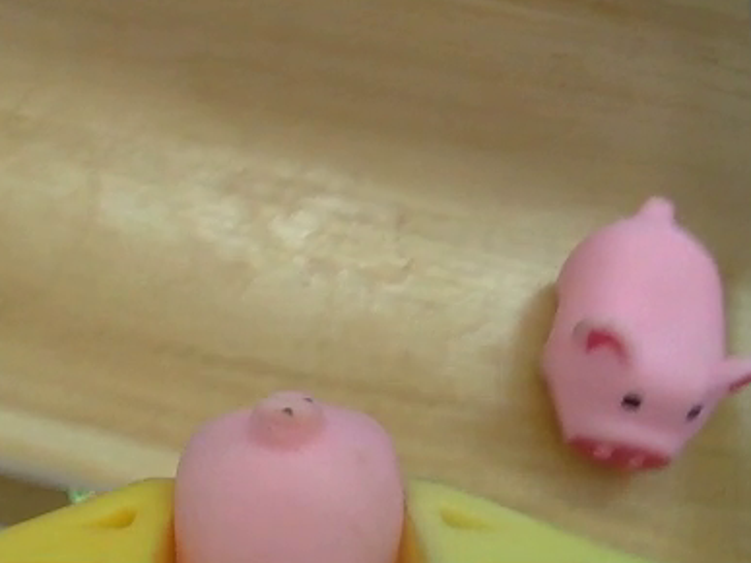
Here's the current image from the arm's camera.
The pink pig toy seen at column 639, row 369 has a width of 1.4 inches.
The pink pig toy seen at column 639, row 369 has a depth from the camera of 5.1 inches.
